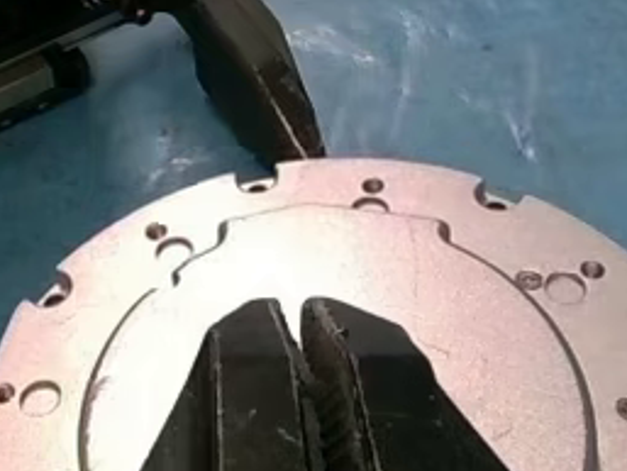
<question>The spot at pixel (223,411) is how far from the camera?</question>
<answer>73 millimetres, roughly.</answer>
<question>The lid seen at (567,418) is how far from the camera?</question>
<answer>112 millimetres, roughly.</answer>
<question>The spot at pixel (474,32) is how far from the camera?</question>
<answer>239 millimetres, roughly.</answer>
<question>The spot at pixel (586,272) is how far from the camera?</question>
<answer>134 millimetres, roughly.</answer>
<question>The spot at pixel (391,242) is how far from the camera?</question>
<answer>134 millimetres, roughly.</answer>
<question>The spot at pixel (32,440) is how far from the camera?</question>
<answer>114 millimetres, roughly.</answer>
